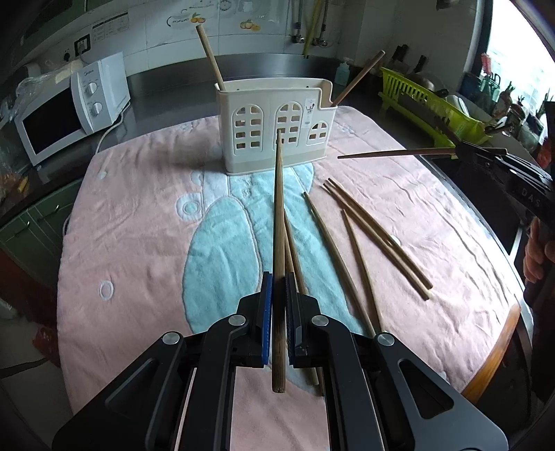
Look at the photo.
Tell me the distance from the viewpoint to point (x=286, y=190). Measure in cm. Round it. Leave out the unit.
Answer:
32
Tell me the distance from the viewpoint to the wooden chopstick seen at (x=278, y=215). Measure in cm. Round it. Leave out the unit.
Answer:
16
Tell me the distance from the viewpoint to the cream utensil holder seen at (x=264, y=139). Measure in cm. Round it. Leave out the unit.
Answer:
31
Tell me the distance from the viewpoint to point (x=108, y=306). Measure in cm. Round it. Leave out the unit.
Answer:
18
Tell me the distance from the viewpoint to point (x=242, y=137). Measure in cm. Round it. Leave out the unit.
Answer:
29
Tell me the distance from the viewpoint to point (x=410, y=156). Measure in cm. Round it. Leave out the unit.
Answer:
45
